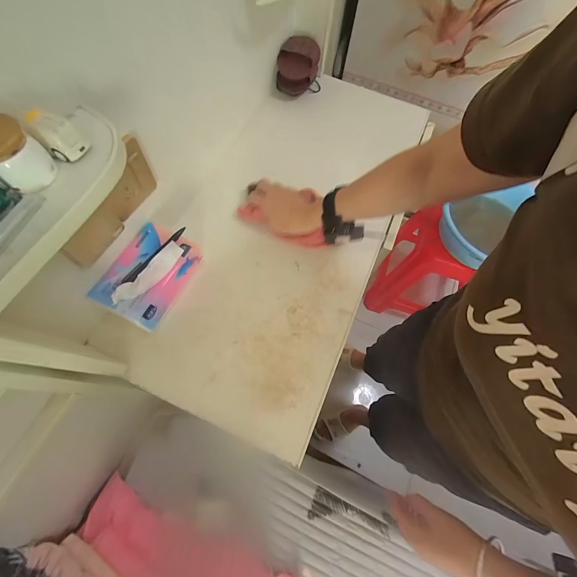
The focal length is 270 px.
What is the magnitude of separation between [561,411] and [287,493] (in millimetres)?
528

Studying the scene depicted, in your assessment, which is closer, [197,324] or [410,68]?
[197,324]

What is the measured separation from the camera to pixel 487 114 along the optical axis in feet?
0.697

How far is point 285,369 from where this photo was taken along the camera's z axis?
17.80 inches

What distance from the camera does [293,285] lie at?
20.00 inches

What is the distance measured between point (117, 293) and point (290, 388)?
11.75 inches

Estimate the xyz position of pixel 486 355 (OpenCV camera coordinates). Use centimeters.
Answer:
(13.1, 4.5, 18.1)

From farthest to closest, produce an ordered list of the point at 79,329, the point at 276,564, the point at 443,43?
the point at 443,43 → the point at 276,564 → the point at 79,329

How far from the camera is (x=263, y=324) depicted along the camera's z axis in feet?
1.557

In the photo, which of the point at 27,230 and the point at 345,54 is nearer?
the point at 27,230

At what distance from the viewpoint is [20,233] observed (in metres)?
0.232

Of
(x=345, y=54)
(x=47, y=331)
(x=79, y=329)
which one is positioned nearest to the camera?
(x=47, y=331)

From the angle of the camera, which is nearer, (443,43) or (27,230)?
(27,230)

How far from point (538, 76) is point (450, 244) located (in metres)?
0.790

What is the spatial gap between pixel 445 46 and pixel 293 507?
1.232m

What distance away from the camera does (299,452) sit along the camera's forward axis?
1.332 feet

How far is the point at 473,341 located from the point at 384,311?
1231mm

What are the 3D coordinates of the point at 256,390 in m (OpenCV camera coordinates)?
(-0.050, 0.162, 0.433)

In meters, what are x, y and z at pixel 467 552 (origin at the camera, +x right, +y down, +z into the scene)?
(0.206, 0.304, 0.314)

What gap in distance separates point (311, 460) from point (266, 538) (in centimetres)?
15.2

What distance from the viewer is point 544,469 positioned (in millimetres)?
152

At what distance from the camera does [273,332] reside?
1.552 feet

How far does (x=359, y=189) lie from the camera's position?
0.411 meters
